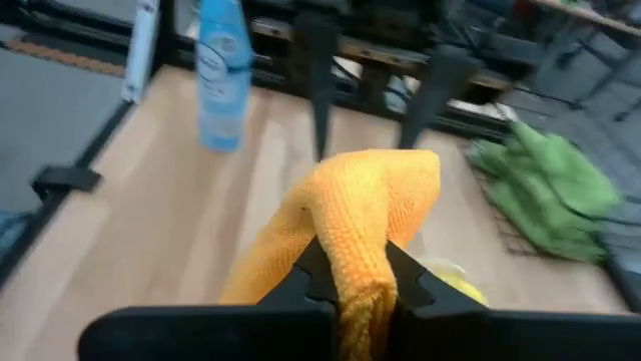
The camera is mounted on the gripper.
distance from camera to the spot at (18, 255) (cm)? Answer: About 29.3cm
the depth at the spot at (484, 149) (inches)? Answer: About 22.4in
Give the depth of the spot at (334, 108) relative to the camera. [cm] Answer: About 57.9cm
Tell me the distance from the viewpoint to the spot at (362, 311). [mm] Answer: About 63mm
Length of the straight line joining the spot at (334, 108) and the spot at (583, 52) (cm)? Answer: About 391.4cm
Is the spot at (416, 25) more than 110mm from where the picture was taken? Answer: Yes
